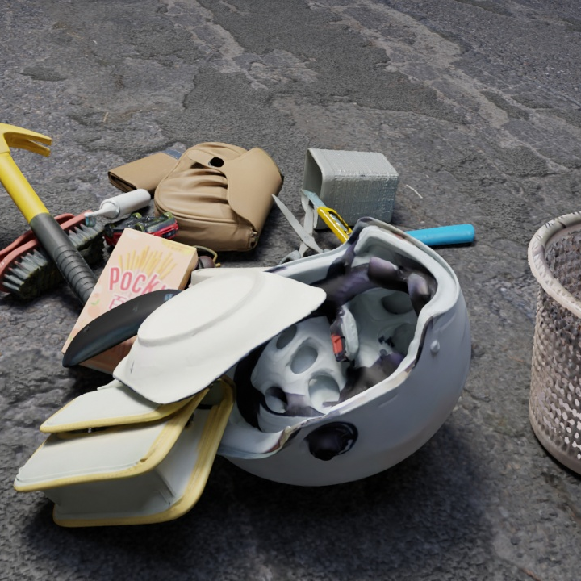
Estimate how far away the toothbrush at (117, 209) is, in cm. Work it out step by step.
Edge pixels: (85, 219), (151, 196)
Actual size across the view ≈ 8.8 cm
Size in the image = sqrt((151 - 85)^2 + (219 - 196)^2) = 70 px
Focal length ≈ 740 px
Distance = focal length * actual size / size in the image = 740 * 8.8 / 70 = 93.0 cm
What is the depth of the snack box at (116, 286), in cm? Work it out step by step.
Edge pixels: (163, 238), (96, 370)
Actual size across the view ≈ 15.5 cm
Size in the image = sqrt((163 - 96)^2 + (370 - 238)^2) = 148 px
Distance = focal length * actual size / size in the image = 740 * 15.5 / 148 = 77.5 cm
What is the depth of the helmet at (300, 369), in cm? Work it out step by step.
Edge pixels: (359, 219), (358, 480)
Actual size across the view ≈ 23.0 cm
Size in the image = sqrt((359 - 358)^2 + (480 - 219)^2) = 261 px
Distance = focal length * actual size / size in the image = 740 * 23.0 / 261 = 65.2 cm
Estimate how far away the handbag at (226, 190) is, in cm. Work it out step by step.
Edge pixels: (154, 191), (280, 191)
Actual size across the view ≈ 16.8 cm
Size in the image = 280 - 154 = 126 px
Distance = focal length * actual size / size in the image = 740 * 16.8 / 126 = 98.7 cm
